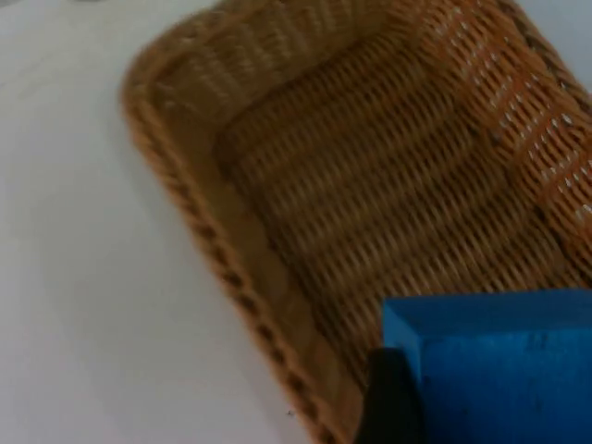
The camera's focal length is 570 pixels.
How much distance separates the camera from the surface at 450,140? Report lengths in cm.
31.0 cm.
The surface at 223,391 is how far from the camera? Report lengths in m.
0.286 m.
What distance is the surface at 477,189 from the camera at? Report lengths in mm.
299 mm.
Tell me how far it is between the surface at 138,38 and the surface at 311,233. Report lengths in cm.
17.3 cm.
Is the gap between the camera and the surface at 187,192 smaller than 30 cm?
Yes.
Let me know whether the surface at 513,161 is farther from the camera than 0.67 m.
No.
